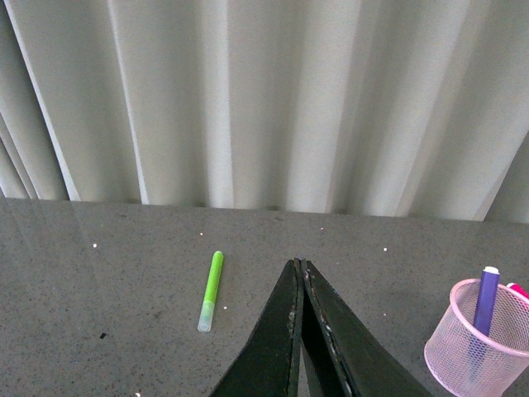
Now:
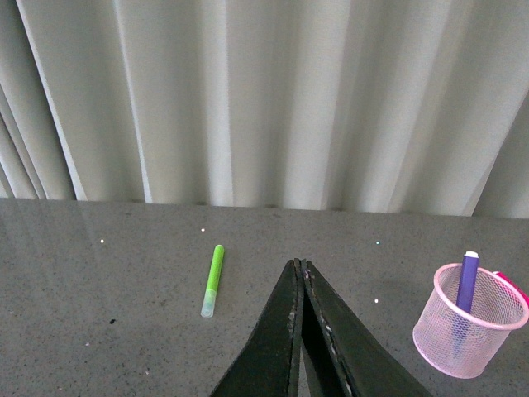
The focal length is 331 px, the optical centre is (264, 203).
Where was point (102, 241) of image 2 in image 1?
[94, 245]
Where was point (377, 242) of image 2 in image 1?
[384, 249]
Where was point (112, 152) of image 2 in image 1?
[107, 151]
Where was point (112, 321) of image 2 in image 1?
[103, 335]
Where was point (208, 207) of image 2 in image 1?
[207, 209]
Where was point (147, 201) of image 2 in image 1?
[143, 202]
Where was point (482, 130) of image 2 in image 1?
[498, 131]
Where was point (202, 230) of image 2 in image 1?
[201, 234]
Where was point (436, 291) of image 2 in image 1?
[451, 308]
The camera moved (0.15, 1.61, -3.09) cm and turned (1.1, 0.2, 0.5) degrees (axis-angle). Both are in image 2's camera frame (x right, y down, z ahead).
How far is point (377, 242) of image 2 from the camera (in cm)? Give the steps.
Match in image 1: (384, 249)
Lens distortion: small
Corrected for the turn = (384, 249) rotated by (-1.1, -0.2, -0.5) degrees = (383, 254)
Parallax in y = 254 − 242 = 12 px
Pixels from centre = 254 − 203 = 51 px
Depth = (focal length × move down − pixels from centre × move ahead) / parallax = (331 × 1.61 − 51 × (-3.09)) / 12 = (532.91 − (-157.59)) / 12 = 690.5 / 12 = 57.5 cm
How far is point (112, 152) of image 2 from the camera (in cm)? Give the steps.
Match in image 1: (107, 151)
Lens distortion: small
Corrected for the turn = (107, 151) rotated by (-1.1, -0.2, -0.5) degrees = (106, 159)
Parallax in y = 159 − 152 = 7 px, too small to triangulate
Estimated depth ≈ 63.5 cm
